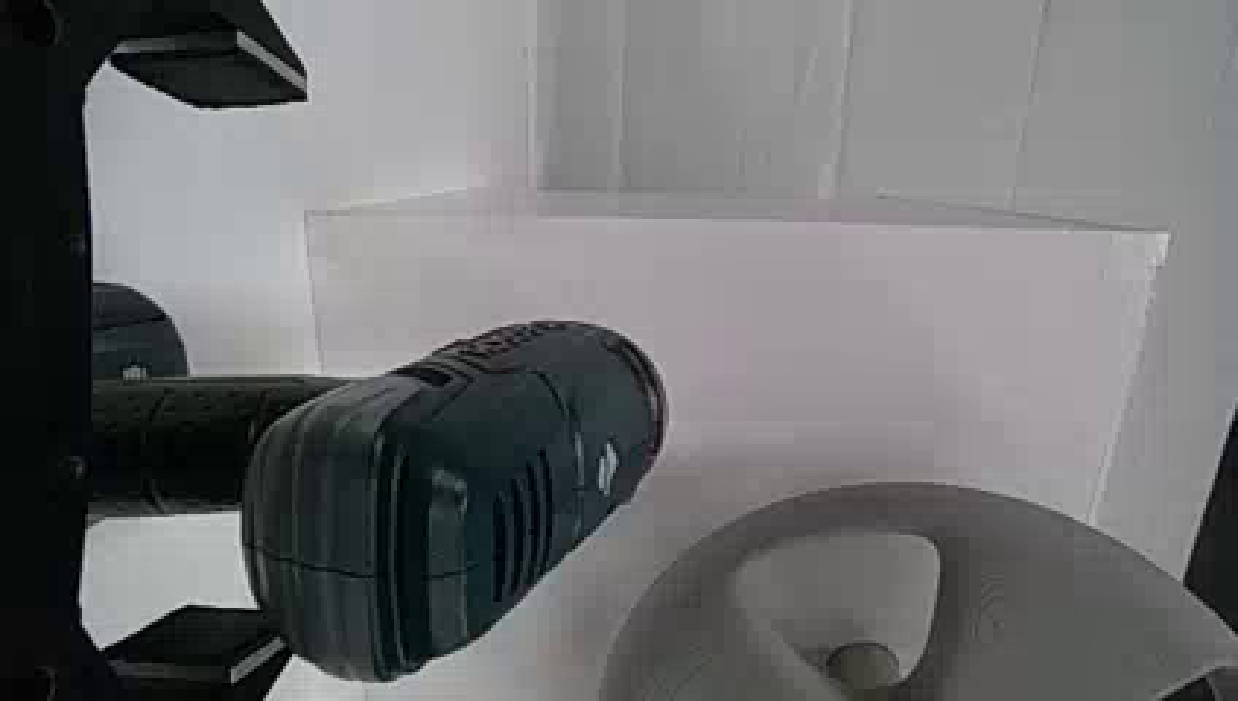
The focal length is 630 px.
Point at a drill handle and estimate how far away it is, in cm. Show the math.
Position in the image: (202, 445)
Opposite edges: (215, 379), (217, 510)
Size in the image = sqrt((217 - 215)^2 + (510 - 379)^2) = 131 px
Real size ≈ 2.7 cm
Distance from the camera = focal length * real size / size in the image = 630 * 2.7 / 131 = 13.0 cm
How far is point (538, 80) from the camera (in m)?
0.817
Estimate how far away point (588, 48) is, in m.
0.805
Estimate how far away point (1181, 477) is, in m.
0.905
